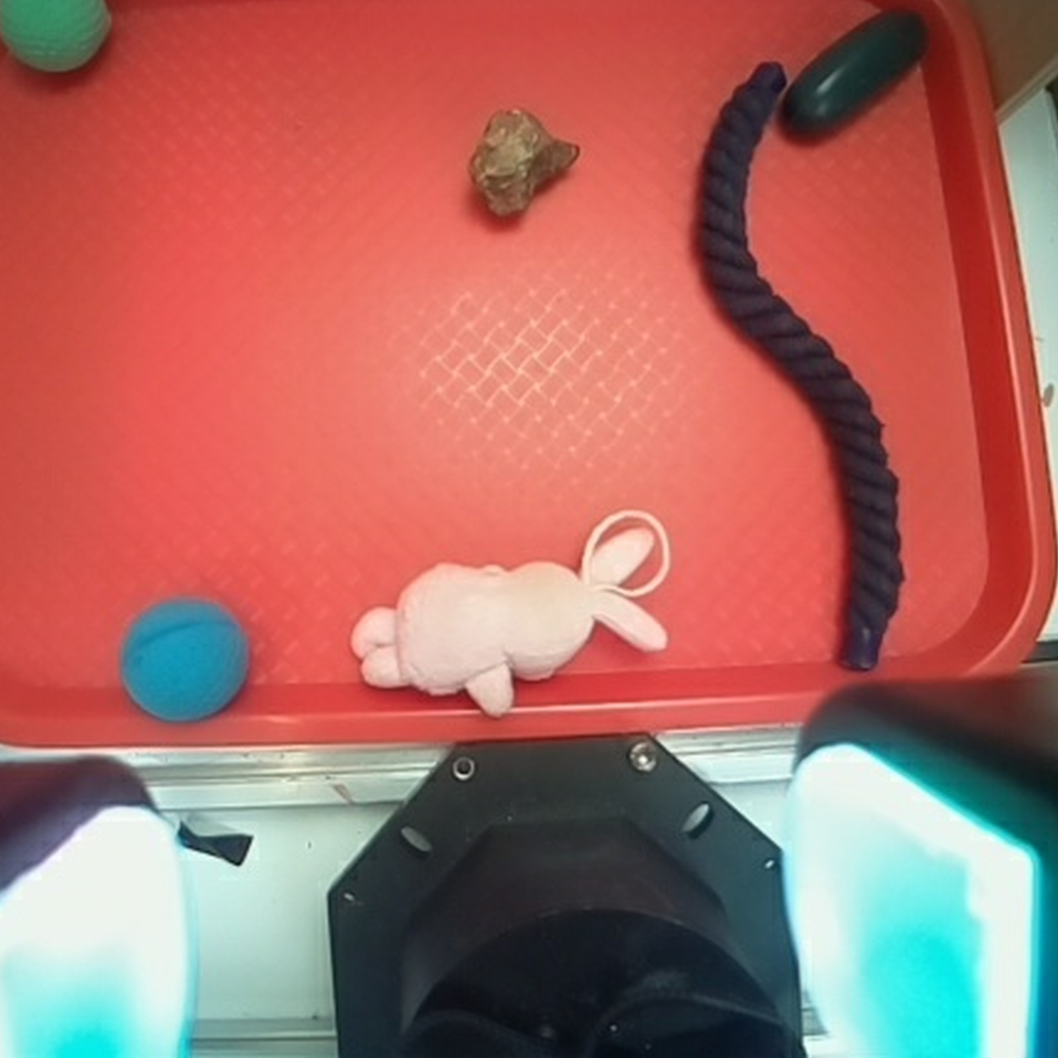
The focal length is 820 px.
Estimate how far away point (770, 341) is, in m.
0.292
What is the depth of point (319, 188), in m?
0.303
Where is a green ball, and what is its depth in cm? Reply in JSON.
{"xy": [53, 11], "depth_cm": 28.6}
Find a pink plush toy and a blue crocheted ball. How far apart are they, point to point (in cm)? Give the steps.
Pink plush toy: at (499, 627), depth ≈ 25.5 cm
Blue crocheted ball: at (186, 657), depth ≈ 25.3 cm
Gap across the image ≈ 9.9 cm
Depth gap = 25.5 - 25.3 = 0.2 cm
Straight-line distance = √(gap across the image² + depth gap²) = √(9.9² + 0.2²) = 9.9 cm
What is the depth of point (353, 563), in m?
0.289
